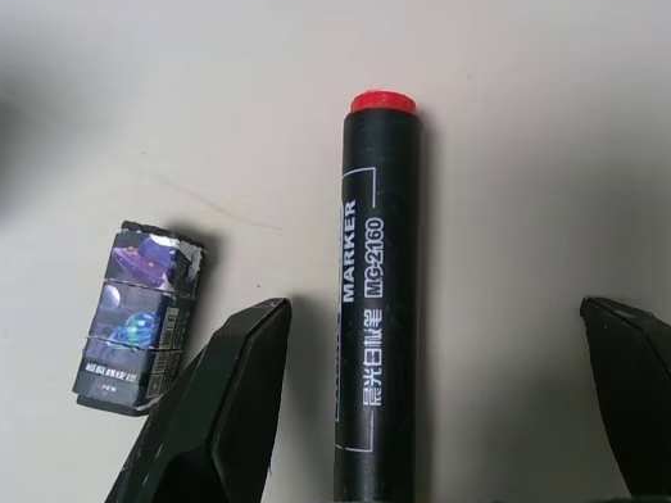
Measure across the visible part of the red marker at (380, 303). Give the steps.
True span ~ 1.8 cm
Endpoints: (341, 302), (418, 304)
Span in the image = sqrt((418 - 341)**2 + (304 - 302)**2) = 77 px
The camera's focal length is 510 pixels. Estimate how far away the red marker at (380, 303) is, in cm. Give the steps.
Depth = focal length * true span / span in the image = 510 * 1.8 / 77 = 11.9 cm
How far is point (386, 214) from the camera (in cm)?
11.6
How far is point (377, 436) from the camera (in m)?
0.11
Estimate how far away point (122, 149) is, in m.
0.13
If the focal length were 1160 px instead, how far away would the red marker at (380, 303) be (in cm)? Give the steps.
Depth = focal length * true span / span in the image = 1160 * 1.8 / 77 = 27.1 cm
